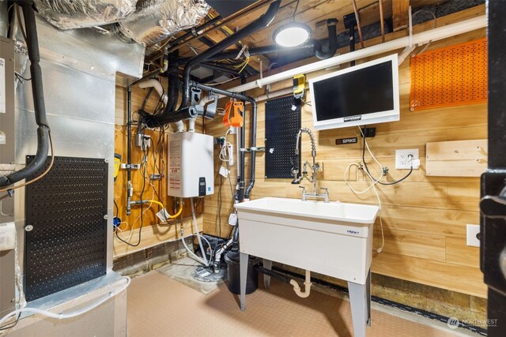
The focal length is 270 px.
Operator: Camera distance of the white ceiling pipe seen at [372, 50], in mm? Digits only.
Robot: 2023
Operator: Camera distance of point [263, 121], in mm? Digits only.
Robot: 2771
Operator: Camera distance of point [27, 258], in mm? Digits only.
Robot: 1461
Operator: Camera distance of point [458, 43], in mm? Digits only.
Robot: 1885
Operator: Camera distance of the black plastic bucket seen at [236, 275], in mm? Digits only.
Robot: 2322
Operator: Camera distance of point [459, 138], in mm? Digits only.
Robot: 1883
